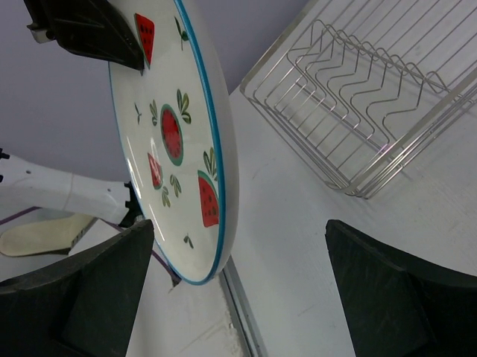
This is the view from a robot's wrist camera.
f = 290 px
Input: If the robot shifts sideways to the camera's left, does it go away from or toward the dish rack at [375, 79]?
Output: away from
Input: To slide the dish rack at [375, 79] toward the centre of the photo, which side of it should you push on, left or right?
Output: right
